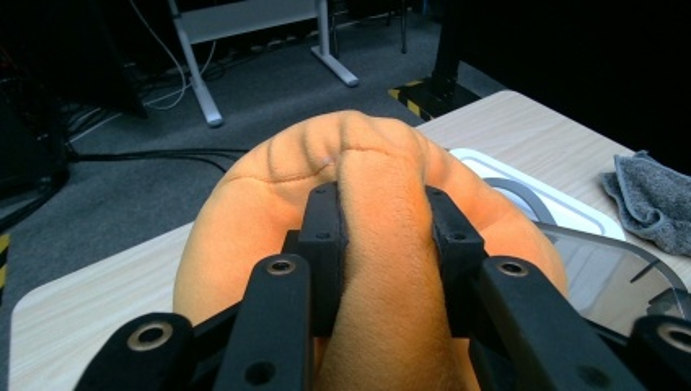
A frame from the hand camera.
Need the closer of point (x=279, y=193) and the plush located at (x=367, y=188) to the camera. The plush located at (x=367, y=188)
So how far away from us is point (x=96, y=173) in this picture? Approx. 148.0 cm
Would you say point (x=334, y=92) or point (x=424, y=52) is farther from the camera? Point (x=424, y=52)
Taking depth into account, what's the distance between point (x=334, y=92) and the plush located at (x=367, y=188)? Approx. 189.2 cm
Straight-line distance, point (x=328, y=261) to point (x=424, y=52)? Approx. 237.5 cm
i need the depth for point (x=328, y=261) Approx. 7.9 cm
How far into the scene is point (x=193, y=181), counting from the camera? Approx. 143.6 cm
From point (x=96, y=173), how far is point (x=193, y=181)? Approx. 43.2 cm
